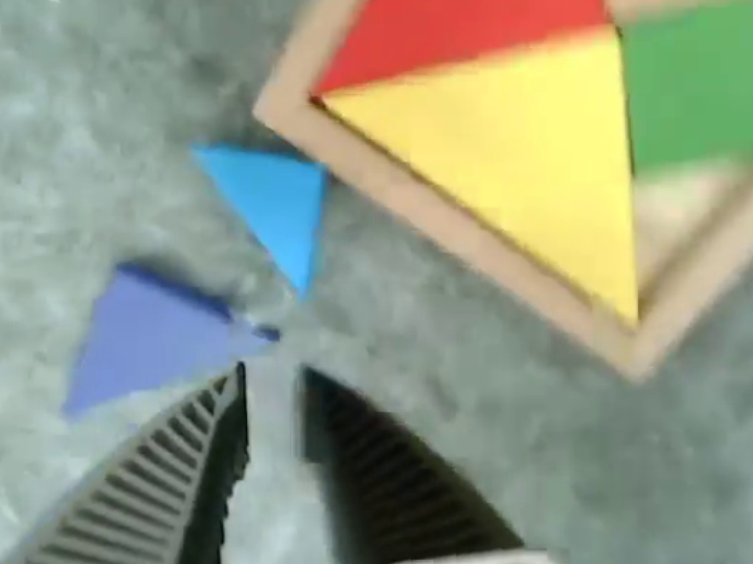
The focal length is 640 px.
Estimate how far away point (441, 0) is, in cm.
13.7
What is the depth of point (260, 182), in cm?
15.9
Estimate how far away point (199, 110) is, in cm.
16.5
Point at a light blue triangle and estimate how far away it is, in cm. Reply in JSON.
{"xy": [272, 206], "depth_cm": 16.0}
